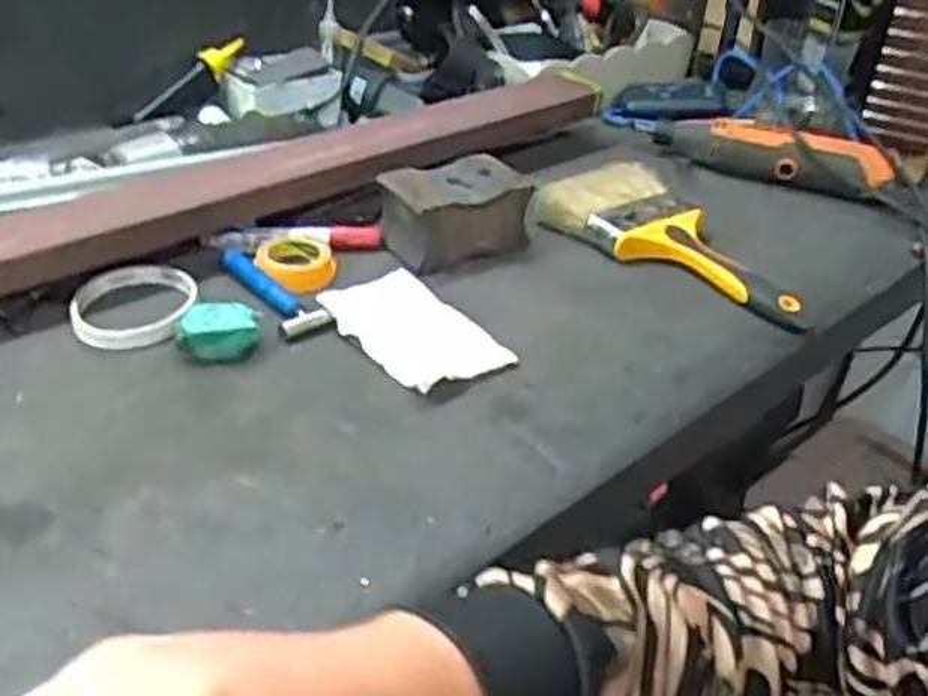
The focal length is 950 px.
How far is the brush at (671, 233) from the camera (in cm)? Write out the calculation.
Edges: (536, 192), (807, 325)
Physical span across the line of sight ≈ 23.5 cm
Span in the image = √((807 − 536)² + (325 − 192)²) = 302 px
Depth = focal length × physical span ÷ span in the image = 950 × 23.5 ÷ 302 = 73.9 cm
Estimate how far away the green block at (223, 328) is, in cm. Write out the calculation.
Edges: (176, 332), (260, 332)
Physical span across the line of sight ≈ 5.3 cm
Span in the image = 260 − 176 = 84 px
Depth = focal length × physical span ÷ span in the image = 950 × 5.3 ÷ 84 = 59.9 cm
